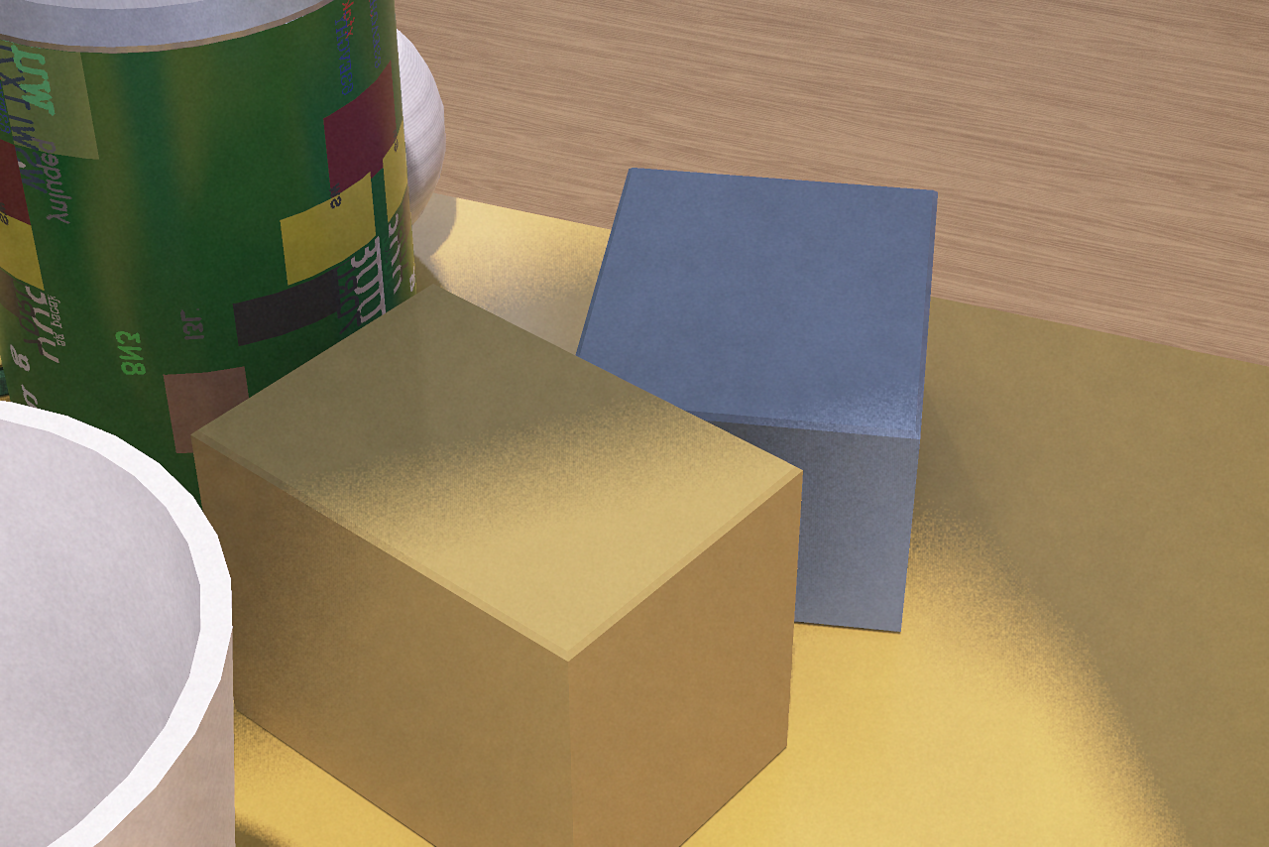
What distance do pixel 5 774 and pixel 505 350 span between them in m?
0.11

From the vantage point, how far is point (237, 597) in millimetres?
338

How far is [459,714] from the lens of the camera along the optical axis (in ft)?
1.02

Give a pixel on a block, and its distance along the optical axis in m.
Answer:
(786, 350), 0.363 m

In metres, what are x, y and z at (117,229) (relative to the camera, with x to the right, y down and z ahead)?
(-0.080, -0.030, 0.337)

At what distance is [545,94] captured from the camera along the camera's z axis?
2103 millimetres

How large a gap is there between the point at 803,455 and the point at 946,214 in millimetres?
1612

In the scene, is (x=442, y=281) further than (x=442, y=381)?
Yes

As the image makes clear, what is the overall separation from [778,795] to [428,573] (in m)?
0.08

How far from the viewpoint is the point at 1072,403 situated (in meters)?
0.42

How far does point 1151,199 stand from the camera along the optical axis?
1.95 m

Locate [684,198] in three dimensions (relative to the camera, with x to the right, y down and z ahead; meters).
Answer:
(0.009, -0.041, 0.401)

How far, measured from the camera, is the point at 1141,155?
2.01 meters

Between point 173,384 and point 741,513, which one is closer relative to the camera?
point 741,513

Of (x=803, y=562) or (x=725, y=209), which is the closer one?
(x=803, y=562)

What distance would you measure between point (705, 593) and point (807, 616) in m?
0.07

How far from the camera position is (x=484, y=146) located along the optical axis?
202.8 centimetres

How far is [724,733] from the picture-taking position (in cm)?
33.1
